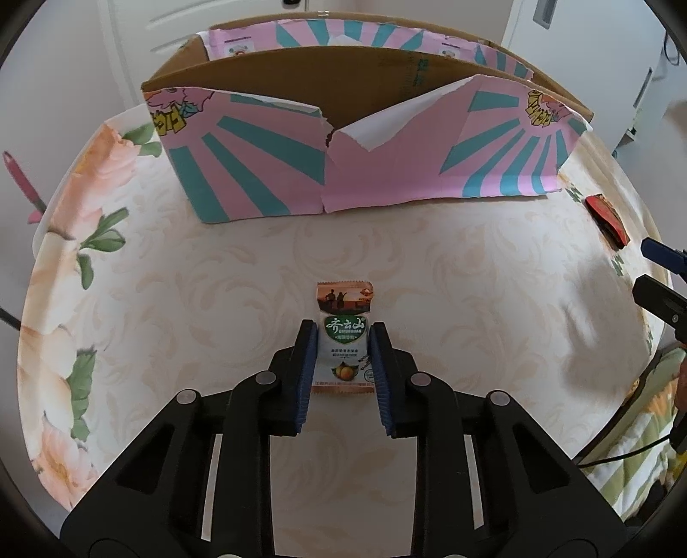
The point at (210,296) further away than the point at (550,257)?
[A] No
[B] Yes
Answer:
A
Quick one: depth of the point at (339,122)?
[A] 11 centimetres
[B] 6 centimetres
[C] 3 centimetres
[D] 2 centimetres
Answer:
A
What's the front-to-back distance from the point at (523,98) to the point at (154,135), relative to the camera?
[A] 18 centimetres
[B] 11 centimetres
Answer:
B
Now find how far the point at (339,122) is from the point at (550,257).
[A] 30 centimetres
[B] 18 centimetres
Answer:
B
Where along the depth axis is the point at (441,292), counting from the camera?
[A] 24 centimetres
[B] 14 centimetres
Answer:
B
